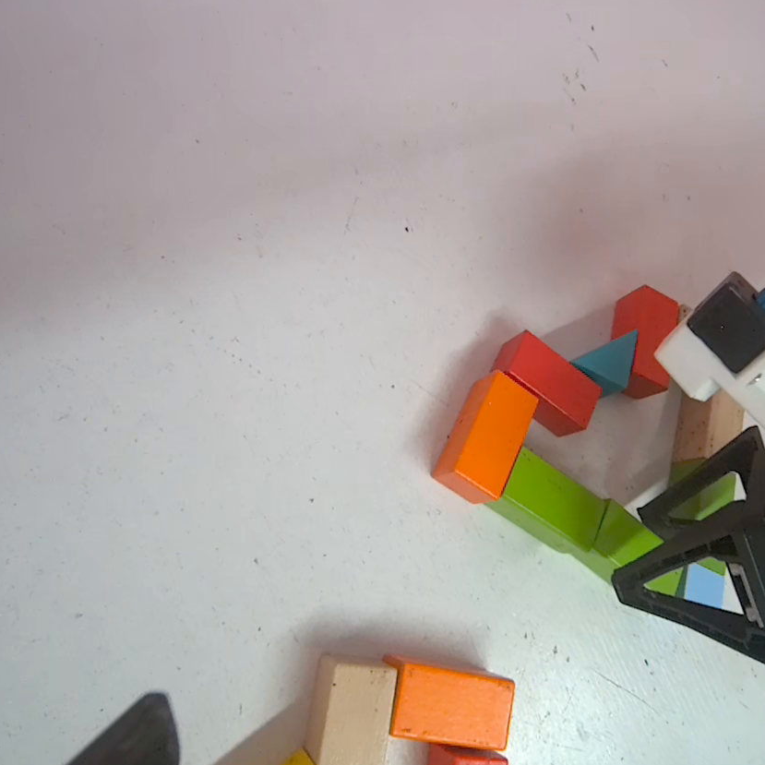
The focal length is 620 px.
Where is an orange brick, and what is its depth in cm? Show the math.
Location: (496, 416)
Edge pixels: (461, 495), (514, 380)
Size in pixels = √((514 − 461)² + (495 − 380)²) = 127 px
Actual size ≈ 6.4 cm
Distance from the camera = focal length × actual size ÷ size in pixels = 620 × 6.4 ÷ 127 = 31.2 cm
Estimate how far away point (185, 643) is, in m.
0.271
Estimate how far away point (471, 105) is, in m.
0.409
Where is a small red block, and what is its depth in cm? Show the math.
Location: (643, 308)
Edge pixels: (634, 397), (650, 287)
Size in pixels = √((650 − 634)² + (397 − 287)²) = 111 px
Actual size ≈ 6.7 cm
Distance from the camera = focal length × actual size ÷ size in pixels = 620 × 6.7 ÷ 111 = 37.4 cm
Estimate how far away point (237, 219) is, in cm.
32.3
